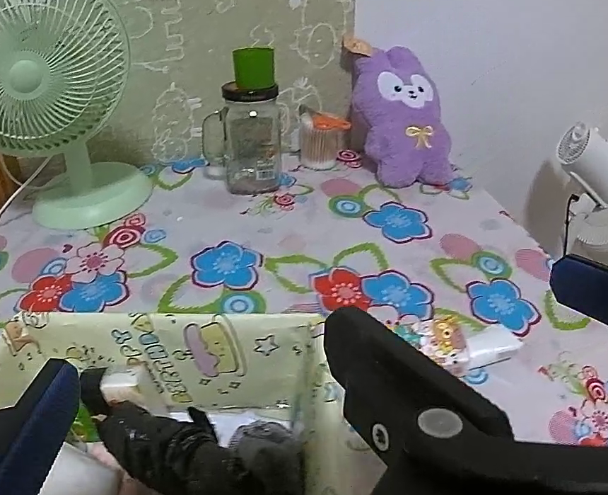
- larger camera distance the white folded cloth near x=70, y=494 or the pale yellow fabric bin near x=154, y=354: the pale yellow fabric bin
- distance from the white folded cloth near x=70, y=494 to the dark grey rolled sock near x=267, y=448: 4.2 inches
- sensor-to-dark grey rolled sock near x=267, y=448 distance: 8.2 inches
